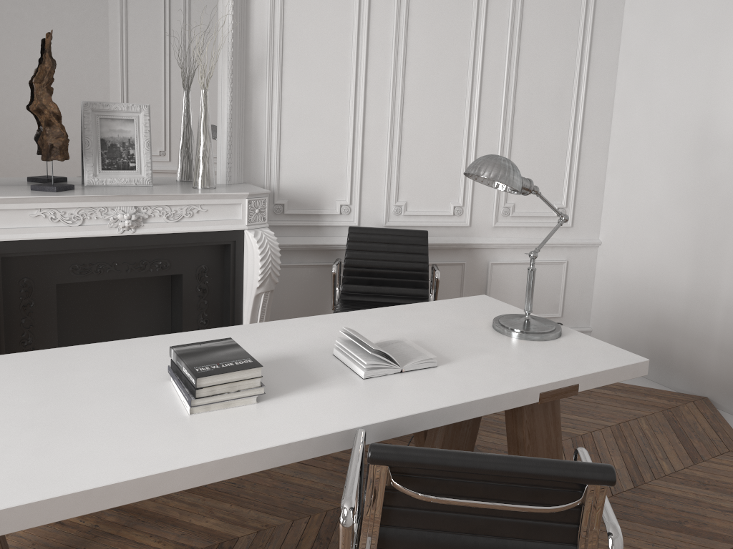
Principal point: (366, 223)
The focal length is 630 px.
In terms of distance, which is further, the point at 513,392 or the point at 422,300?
the point at 422,300

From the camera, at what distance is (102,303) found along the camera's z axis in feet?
11.3

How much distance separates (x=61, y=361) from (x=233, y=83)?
2018 millimetres

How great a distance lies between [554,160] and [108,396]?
3.31 meters

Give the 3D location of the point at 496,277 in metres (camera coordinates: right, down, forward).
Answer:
(0.88, 0.36, 4.29)

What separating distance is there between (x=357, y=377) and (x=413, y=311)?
769 millimetres

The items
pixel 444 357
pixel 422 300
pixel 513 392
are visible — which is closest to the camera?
pixel 513 392

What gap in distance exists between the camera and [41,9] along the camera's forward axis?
3069 millimetres

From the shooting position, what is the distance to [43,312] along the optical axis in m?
3.06

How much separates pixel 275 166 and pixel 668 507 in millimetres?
2632

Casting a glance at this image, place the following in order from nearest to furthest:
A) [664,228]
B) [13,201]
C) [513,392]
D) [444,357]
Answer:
[513,392]
[444,357]
[13,201]
[664,228]

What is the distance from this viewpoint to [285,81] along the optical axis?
3.73m

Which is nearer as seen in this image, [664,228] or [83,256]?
[83,256]

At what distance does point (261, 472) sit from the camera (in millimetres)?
2774

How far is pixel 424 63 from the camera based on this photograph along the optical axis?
3924mm

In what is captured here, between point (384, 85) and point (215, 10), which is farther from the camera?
point (384, 85)

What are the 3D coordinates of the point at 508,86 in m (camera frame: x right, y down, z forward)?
(0.92, -0.89, 4.09)

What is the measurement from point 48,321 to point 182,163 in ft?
3.50

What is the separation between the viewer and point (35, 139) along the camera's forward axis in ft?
10.3

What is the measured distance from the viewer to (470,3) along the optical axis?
3.93 metres

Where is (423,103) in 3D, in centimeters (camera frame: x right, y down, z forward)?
(36, -75, 396)

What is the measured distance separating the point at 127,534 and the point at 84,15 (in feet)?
7.88

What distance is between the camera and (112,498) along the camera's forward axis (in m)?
1.37
